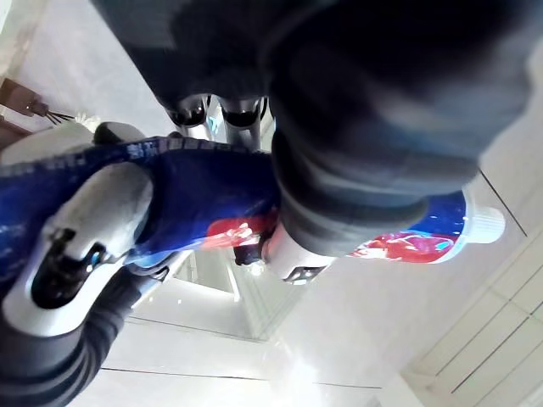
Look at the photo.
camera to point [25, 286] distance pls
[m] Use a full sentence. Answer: Relative to the camera, point [25, 286] sits at a depth of 0.117 meters.
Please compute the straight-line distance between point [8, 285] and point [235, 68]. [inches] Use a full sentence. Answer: The segment joining point [8, 285] and point [235, 68] has a length of 5.6 inches.
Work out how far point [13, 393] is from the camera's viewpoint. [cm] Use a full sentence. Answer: Along the camera's viewing axis, point [13, 393] is 16.2 centimeters out.
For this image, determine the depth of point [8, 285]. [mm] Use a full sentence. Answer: The distance from the camera to point [8, 285] is 116 millimeters.
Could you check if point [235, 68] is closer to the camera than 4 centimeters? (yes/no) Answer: No
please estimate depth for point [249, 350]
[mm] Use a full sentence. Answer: Seen from the camera, point [249, 350] lies at a depth of 1154 millimeters.
